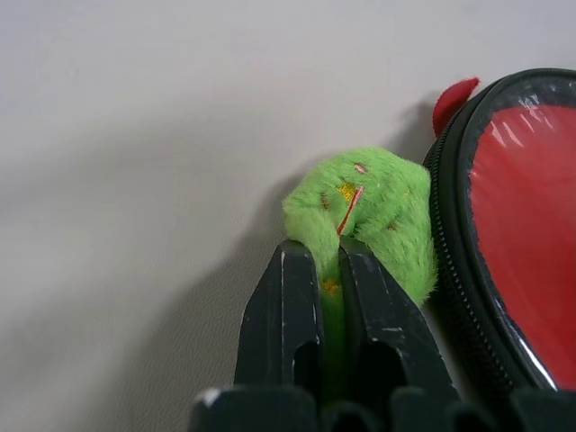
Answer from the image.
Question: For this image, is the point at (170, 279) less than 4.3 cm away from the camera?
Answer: No

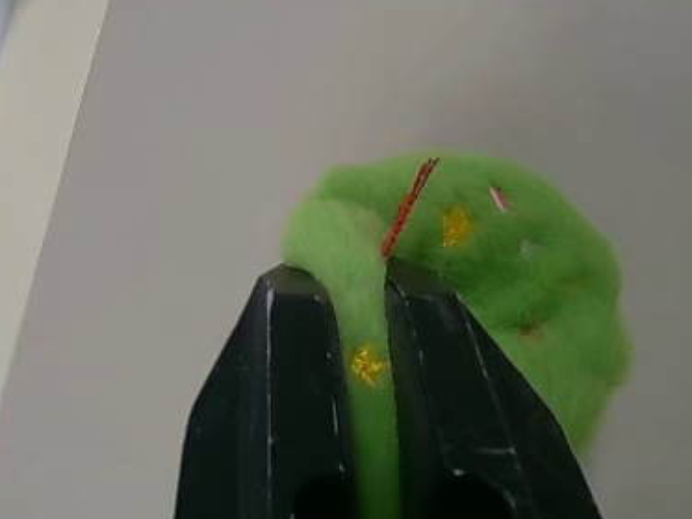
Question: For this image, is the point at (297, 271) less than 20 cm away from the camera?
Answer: Yes

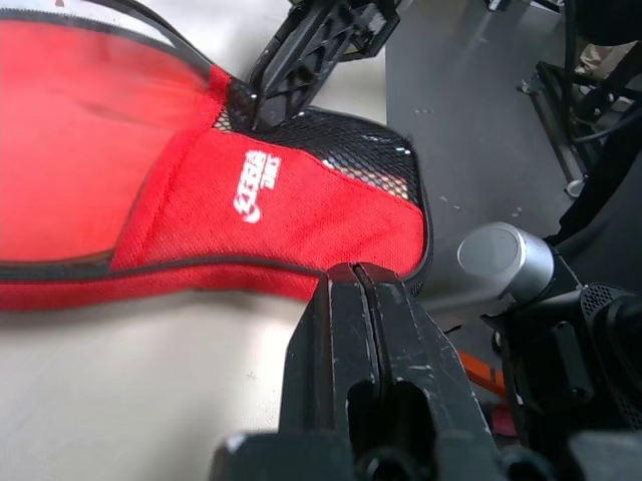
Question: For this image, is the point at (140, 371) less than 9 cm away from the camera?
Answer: No

